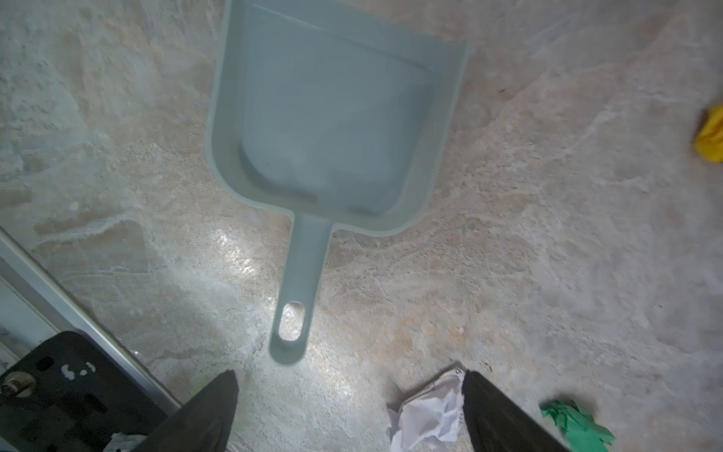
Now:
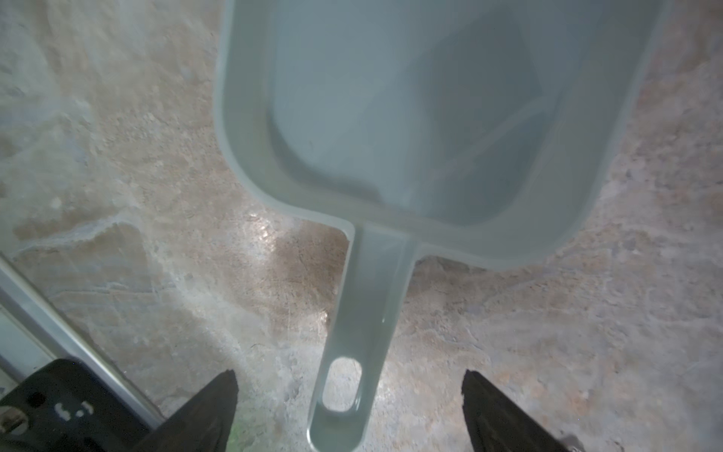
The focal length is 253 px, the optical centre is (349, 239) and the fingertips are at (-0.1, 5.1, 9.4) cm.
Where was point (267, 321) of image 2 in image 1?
[238, 290]
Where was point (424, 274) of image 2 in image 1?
[348, 250]
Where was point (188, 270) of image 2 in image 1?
[178, 254]
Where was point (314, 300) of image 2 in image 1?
[273, 272]
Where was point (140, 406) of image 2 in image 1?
[132, 368]
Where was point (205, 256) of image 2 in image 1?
[191, 243]
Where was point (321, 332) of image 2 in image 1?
[277, 293]
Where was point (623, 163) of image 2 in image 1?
[459, 177]
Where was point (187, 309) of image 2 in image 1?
[176, 284]
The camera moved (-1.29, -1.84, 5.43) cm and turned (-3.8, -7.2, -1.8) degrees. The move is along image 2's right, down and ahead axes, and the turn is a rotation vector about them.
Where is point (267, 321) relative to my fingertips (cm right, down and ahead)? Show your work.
Match in image 1: (238, 290)
Lens distortion: small
Without the rotation = (238, 290) rotated by (3.8, 7.2, 1.8) degrees = (274, 268)
Parallax in y = 268 − 321 = -53 px
Pixels from centre = 268 − 239 = 29 px
Depth = (focal length × move down − pixels from centre × move ahead) ÷ parallax = (253 × (-1.84) − 29 × 5.43) ÷ (-53) = (-465.52 − 157.47) ÷ (-53) = -622.99 ÷ (-53) = 11.8 cm
Right of the camera ≈ -3.8 cm
Down from the camera ≈ 3.6 cm
Offset = (right, down, depth) − fingertips = (-3.8, 3.6, 11.8) − (-0.1, 5.1, 9.4) = (-3.7, -1.5, 2.4) cm
Is that point where the fingertips would close? no
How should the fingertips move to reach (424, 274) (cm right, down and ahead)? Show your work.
Match in image 1: (348, 250)
Lens distortion: small
Without the rotation = (348, 250) rotated by (3.8, 7.2, 1.8) degrees = (380, 234)
Parallax in x = 380 − 424 = -44 px
Pixels from centre = 380 − 349 = 31 px
Depth = (focal length × move right − pixels from centre × move ahead) ÷ parallax = (253 × (-1.29) − 31 × 5.43) ÷ (-44) = (-326.37 − 168.33) ÷ (-44) = -494.7 ÷ (-44) = 11.2 cm
Right of the camera = (x − centre x) × depth ÷ focal length = (424 − 349) × 11.2 ÷ 253 = 3.3 cm
Down from the camera = (y − centre y) × depth ÷ focal length = (274 − 239) × 11.2 ÷ 253 = 1.5 cm
Offset = (right, down, depth) − fingertips = (3.3, 1.5, 11.2) − (-0.1, 5.1, 9.4) = (3.4, -3.6, 1.8) cm
Is that point where the fingertips would close? no
